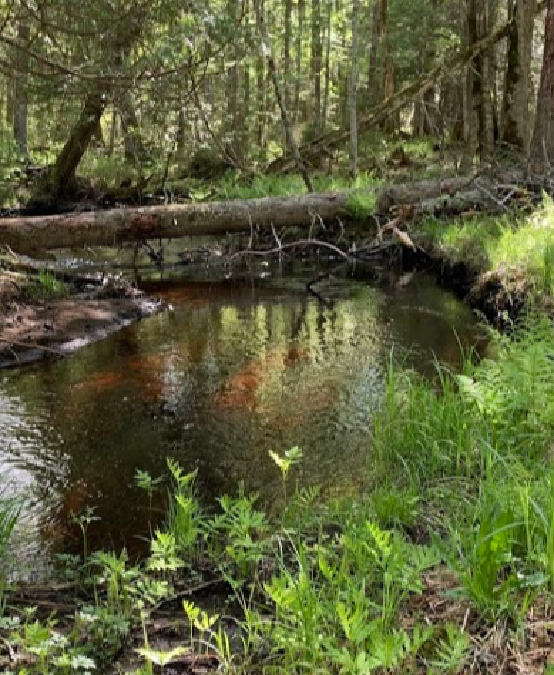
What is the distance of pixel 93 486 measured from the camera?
515cm

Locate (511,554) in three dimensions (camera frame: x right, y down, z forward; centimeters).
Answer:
(96, 88, 334)

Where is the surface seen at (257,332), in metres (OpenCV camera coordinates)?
(-0.25, -0.08, 8.95)

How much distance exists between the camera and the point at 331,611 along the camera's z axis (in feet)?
10.0

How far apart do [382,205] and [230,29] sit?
551 cm

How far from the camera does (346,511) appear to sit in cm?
424

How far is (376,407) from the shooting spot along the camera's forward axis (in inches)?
251

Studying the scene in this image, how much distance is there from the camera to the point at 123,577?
3.59m

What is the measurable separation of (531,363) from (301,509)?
1.78m

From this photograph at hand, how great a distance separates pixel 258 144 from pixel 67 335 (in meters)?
15.0

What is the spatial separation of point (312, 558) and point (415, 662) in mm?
858

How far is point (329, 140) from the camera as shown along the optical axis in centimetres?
1658

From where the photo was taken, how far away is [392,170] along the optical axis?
1895 centimetres

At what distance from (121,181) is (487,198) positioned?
8.30 metres

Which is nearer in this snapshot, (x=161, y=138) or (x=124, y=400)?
(x=124, y=400)

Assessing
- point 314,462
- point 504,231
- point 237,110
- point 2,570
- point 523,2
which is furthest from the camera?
point 237,110

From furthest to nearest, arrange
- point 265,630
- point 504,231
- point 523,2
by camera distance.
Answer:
1. point 523,2
2. point 504,231
3. point 265,630

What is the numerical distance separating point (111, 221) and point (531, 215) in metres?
5.63

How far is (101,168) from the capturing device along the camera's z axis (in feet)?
54.4

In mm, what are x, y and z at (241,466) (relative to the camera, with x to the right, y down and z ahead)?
(-271, 905, 5446)

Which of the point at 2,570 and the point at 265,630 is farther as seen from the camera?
the point at 2,570

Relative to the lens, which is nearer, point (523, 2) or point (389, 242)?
point (389, 242)

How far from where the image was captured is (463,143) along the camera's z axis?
59.5 feet
